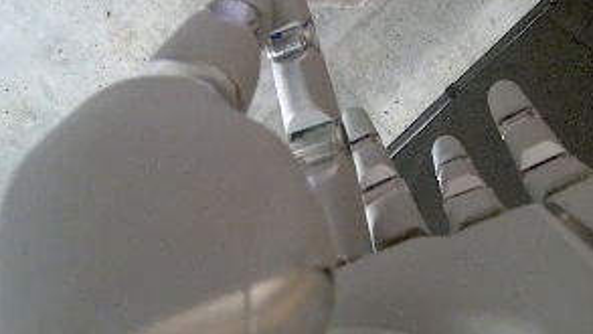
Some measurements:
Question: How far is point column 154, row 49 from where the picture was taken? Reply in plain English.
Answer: About 908 millimetres.

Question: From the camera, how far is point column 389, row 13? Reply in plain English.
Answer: Close to 861 millimetres.

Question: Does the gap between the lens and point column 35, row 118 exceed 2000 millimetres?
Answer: No

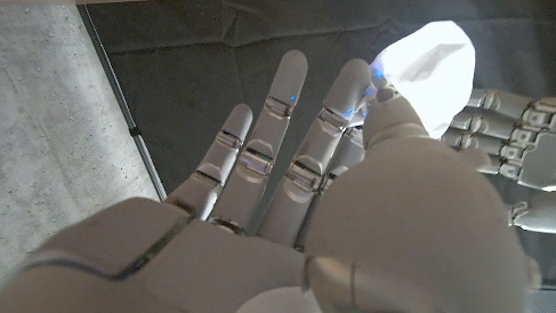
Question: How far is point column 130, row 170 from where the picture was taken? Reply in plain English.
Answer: About 933 millimetres.

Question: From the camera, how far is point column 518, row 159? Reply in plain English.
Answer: Close to 268 millimetres.

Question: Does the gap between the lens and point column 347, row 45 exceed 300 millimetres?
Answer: Yes

